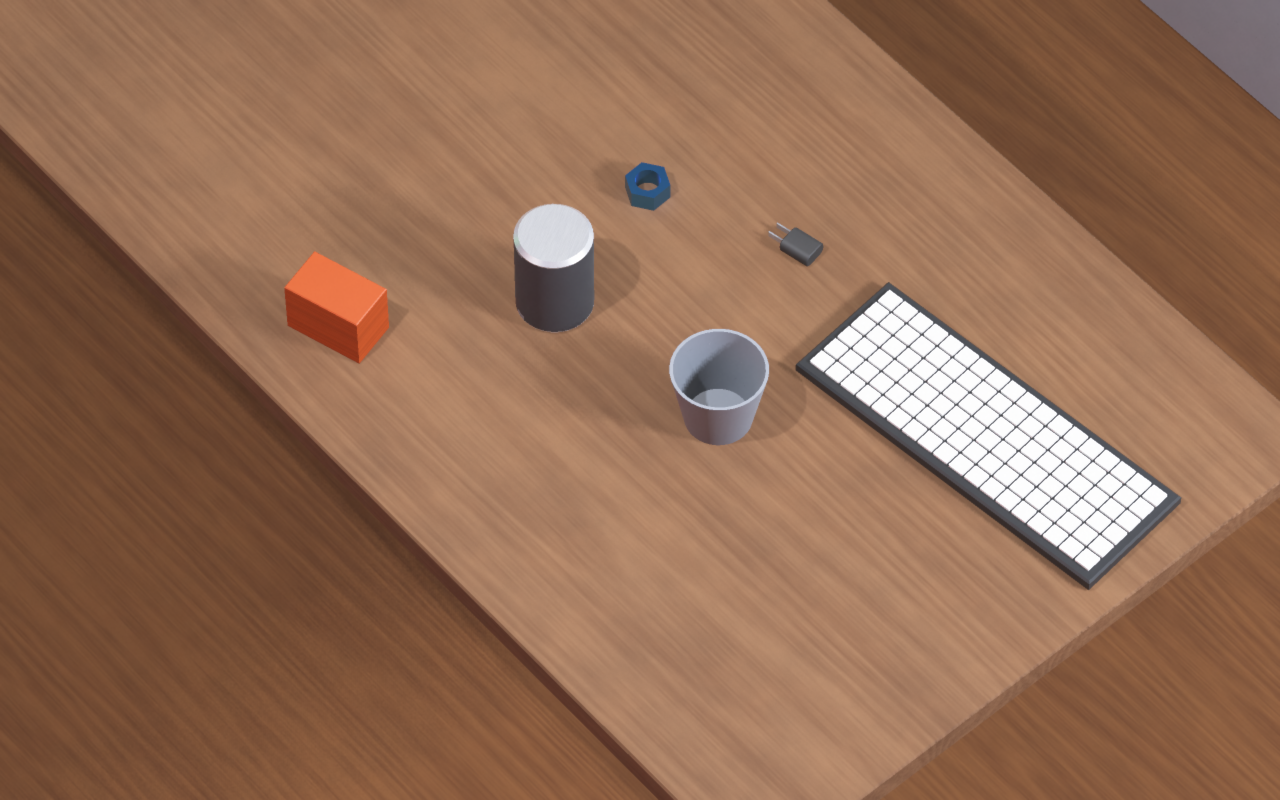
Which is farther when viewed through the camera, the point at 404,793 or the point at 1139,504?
the point at 404,793

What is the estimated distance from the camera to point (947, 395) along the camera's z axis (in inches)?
204.73

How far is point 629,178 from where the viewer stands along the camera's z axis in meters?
5.340

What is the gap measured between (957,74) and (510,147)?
1192 millimetres

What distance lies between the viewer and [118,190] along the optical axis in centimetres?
535.7

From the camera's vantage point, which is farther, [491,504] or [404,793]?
[404,793]

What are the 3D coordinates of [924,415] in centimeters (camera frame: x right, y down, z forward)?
(26.3, 1.4, 518.7)

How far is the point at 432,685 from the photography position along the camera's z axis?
5.991 metres

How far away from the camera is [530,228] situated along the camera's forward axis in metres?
5.194

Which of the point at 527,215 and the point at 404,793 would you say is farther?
the point at 404,793

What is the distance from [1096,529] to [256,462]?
1335 mm

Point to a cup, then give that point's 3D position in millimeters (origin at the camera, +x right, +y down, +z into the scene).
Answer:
(718, 384), at (73, -14, 5216)

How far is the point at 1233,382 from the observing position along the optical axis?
5.229 meters

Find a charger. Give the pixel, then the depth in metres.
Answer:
(798, 245), 5.300 metres

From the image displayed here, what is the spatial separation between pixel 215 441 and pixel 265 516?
4.53 inches

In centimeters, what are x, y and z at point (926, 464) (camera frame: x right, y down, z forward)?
(26.3, 5.9, 516.6)

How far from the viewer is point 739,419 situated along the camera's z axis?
5.147m

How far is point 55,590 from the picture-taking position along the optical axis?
606.0cm

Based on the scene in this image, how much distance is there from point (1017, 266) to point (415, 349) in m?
0.574
